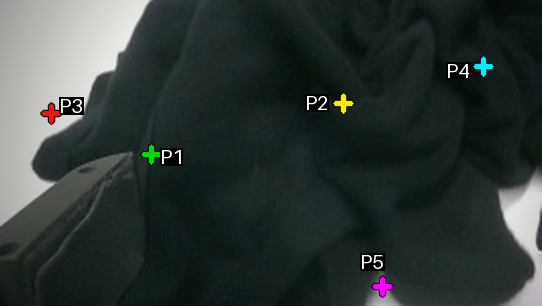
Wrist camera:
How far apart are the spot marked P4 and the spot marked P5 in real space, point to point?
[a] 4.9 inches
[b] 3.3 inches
[b] 3.3 inches
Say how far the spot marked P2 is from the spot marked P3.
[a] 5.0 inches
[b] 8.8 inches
[a] 5.0 inches
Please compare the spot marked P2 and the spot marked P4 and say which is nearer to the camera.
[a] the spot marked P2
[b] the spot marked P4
[a] the spot marked P2
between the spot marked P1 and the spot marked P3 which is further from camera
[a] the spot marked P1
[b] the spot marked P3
[b] the spot marked P3
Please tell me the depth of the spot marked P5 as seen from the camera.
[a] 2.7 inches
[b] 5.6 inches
[b] 5.6 inches
